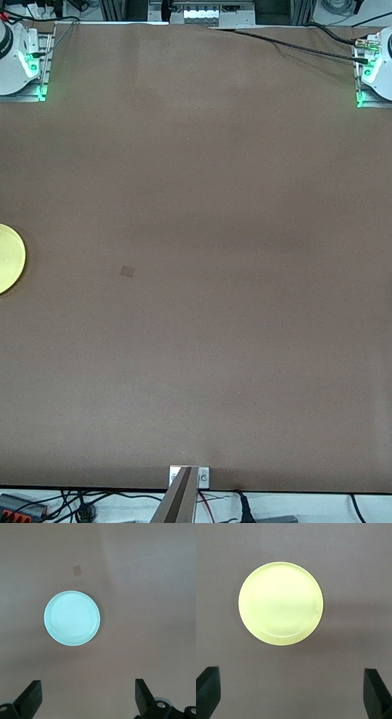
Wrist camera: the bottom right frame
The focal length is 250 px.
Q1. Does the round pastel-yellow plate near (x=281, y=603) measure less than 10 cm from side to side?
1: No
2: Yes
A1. 1

